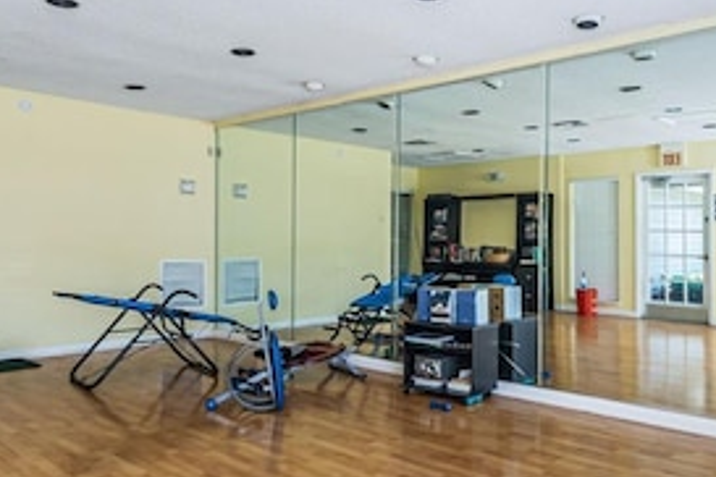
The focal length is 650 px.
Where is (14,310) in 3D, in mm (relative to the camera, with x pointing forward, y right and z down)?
(6603, -3389, 740)

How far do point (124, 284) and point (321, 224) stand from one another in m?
2.30

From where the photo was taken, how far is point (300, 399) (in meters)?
5.00

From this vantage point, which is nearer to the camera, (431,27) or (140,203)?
(431,27)

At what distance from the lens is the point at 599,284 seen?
907 cm

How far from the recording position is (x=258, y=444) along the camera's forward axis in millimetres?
3875

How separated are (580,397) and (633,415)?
0.41 metres

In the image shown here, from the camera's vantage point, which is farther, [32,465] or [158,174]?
[158,174]

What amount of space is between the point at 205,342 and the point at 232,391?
3045mm

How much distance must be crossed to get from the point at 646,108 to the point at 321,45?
3.45m

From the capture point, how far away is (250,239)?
799 cm

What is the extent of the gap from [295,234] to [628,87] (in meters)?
3.90

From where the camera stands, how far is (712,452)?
366 centimetres

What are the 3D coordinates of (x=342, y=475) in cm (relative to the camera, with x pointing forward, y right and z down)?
(334, -7, 124)

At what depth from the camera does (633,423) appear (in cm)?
426

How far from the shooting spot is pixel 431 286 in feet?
17.0

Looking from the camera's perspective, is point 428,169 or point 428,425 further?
point 428,169

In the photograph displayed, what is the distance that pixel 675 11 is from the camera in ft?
12.9

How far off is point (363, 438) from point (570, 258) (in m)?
6.06

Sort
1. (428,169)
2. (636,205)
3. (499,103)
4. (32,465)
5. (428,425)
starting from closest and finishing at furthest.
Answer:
(32,465) < (428,425) < (499,103) < (428,169) < (636,205)

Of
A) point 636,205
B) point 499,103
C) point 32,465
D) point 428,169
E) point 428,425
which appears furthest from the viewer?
point 636,205

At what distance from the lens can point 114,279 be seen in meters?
7.29

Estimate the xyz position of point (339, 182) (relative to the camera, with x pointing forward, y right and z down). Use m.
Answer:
(7.44, -0.18, -0.62)
